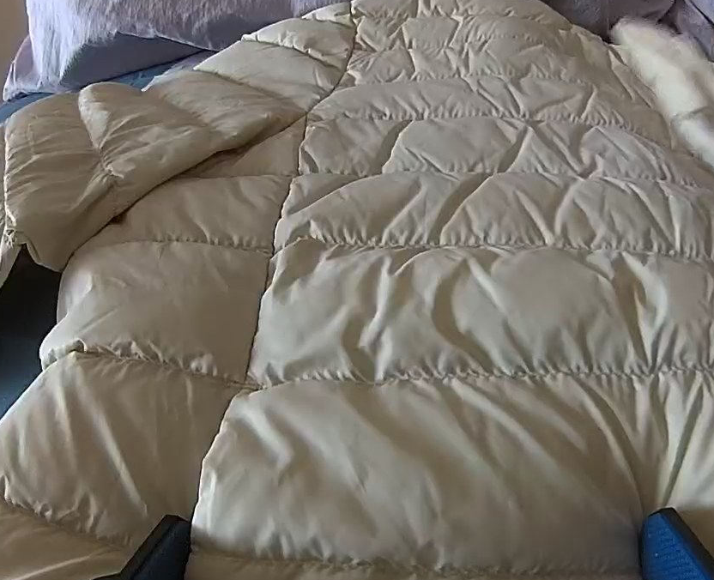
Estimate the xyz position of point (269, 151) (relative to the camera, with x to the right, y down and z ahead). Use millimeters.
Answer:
(-35, -54, 200)

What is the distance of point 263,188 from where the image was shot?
0.582ft

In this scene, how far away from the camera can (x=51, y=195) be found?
16.7 centimetres

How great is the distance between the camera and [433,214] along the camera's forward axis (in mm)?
155

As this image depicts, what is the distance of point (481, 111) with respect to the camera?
210mm

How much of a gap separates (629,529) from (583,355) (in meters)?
0.041

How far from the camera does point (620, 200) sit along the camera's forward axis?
15.3 cm

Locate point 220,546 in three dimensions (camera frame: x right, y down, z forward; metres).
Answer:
(-0.027, 0.047, 0.089)

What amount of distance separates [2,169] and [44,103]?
8.5cm

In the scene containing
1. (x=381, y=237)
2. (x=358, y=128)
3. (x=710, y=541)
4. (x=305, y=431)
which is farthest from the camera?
(x=358, y=128)

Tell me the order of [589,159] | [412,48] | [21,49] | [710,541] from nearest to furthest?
[710,541] → [589,159] → [412,48] → [21,49]

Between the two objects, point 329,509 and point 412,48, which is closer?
point 329,509

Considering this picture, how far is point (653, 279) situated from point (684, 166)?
86 millimetres

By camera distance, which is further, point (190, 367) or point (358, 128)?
point (358, 128)

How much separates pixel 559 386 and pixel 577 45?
0.253 m

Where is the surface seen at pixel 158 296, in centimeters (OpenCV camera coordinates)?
(-5.5, 0.0, 13.9)

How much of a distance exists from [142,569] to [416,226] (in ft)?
0.372

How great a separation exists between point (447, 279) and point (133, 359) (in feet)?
0.271

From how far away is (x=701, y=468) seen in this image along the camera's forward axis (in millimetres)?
84

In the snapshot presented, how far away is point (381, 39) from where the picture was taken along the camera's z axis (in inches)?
11.17

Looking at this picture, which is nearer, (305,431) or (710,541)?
(710,541)

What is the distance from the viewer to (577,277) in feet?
0.418

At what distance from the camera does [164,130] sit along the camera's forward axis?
0.205 meters
